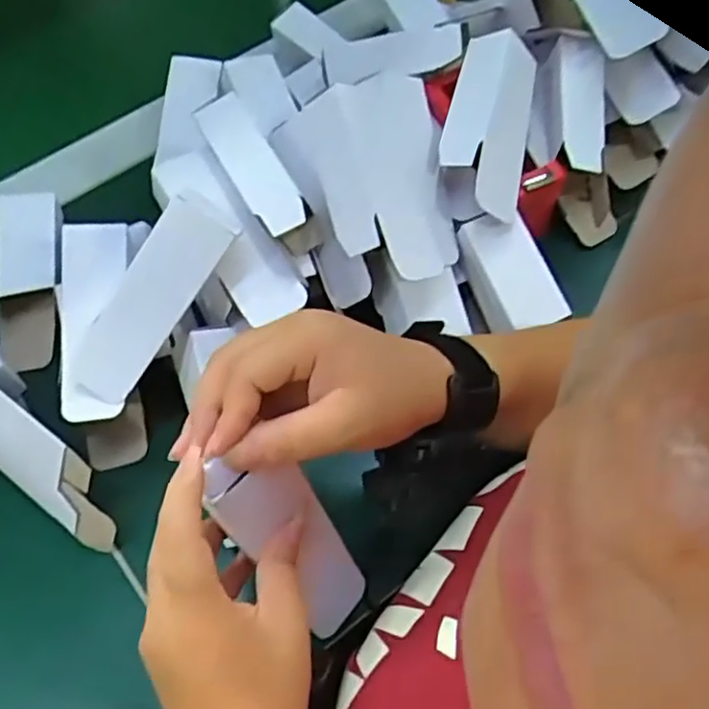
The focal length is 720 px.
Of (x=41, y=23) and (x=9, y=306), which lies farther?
(x=41, y=23)

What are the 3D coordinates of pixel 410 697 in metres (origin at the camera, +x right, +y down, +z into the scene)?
(0.024, 0.146, 0.307)

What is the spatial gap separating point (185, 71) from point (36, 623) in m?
0.442

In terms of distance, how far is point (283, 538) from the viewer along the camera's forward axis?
0.341 m

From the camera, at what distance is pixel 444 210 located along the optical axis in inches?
19.54

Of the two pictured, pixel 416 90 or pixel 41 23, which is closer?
pixel 416 90

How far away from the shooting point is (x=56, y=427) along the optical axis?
446 millimetres

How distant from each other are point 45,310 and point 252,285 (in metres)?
0.188

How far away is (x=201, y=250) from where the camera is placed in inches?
16.82

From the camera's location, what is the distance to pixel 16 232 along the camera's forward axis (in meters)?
0.544

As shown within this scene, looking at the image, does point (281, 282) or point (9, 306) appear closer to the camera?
point (281, 282)

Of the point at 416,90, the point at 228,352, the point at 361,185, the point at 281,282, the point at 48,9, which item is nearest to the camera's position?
the point at 228,352

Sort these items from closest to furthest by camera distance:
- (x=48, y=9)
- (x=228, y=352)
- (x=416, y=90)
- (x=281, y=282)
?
(x=228, y=352) → (x=281, y=282) → (x=416, y=90) → (x=48, y=9)

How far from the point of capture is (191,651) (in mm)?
285

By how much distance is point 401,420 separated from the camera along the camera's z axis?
1.061 feet

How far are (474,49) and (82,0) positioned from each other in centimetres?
77.7

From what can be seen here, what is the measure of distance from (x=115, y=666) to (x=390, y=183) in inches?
16.10

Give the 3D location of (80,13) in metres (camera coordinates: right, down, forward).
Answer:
(-0.403, -0.500, 1.063)

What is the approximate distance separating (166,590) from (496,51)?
0.380m

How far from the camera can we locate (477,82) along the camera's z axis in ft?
1.510

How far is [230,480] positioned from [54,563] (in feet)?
0.834

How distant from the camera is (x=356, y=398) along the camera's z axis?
312 millimetres

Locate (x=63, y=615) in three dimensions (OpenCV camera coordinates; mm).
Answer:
(-201, 181, 501)
